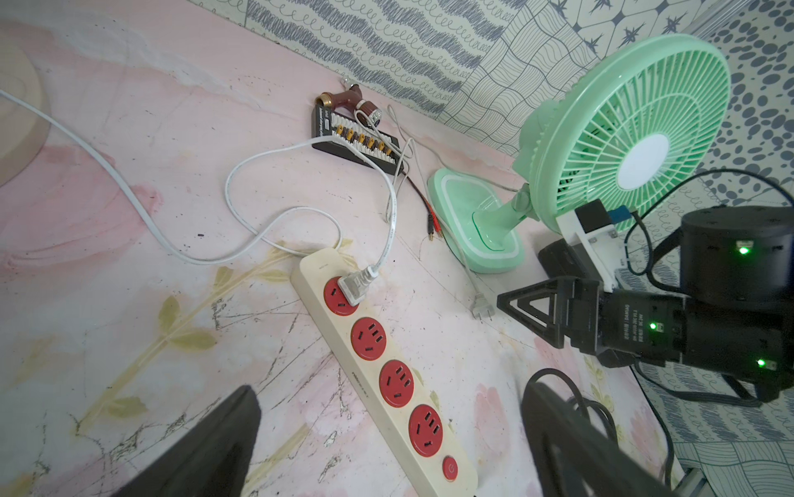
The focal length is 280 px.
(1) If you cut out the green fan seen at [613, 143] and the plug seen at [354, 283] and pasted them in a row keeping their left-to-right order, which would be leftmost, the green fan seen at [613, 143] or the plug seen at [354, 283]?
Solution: the plug
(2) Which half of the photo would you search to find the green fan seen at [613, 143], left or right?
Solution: right
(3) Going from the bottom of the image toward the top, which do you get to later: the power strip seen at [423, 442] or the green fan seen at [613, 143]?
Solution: the green fan
